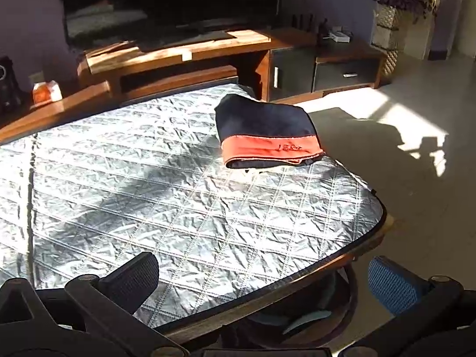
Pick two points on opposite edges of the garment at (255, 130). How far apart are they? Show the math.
True span ≈ 19.8 cm
Opposite edges: (217, 131), (315, 129)
Span in the image = √((315 − 217)² + (131 − 129)²) = 98 px
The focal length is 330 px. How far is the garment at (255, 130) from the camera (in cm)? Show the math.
Distance from the camera = focal length × true span ÷ span in the image = 330 × 19.8 ÷ 98 = 66.7 cm
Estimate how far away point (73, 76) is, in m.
1.377
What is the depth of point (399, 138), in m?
1.589
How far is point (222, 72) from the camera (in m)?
1.417
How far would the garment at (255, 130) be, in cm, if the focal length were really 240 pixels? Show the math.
Distance from the camera = focal length × true span ÷ span in the image = 240 × 19.8 ÷ 98 = 48.5 cm
